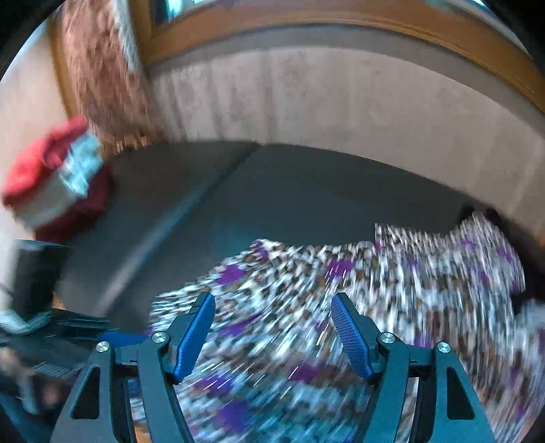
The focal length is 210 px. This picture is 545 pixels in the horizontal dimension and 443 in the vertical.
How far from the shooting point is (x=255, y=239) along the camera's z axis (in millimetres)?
311

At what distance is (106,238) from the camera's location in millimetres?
353

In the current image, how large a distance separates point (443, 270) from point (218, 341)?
1.081 ft

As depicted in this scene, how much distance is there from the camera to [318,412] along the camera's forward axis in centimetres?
15.3

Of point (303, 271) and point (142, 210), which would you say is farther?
point (142, 210)

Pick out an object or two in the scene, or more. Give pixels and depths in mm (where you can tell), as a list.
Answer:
- garment (391, 289): 234 mm
- beige wall (341, 102)

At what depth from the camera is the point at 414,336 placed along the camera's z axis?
7.41 inches

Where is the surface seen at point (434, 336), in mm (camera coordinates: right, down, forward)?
(205, 128, 180)

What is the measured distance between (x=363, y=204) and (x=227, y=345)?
0.303m

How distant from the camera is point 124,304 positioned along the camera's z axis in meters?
0.254

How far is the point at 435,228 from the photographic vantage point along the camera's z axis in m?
0.286

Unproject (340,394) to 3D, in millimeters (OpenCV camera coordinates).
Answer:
(72, 167, 163)

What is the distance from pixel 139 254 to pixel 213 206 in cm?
16.1

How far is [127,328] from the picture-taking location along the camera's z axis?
22.8cm

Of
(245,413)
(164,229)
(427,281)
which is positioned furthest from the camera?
(164,229)

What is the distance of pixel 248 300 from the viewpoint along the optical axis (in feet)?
0.819

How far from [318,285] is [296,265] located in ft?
0.136

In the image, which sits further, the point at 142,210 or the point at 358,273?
the point at 142,210
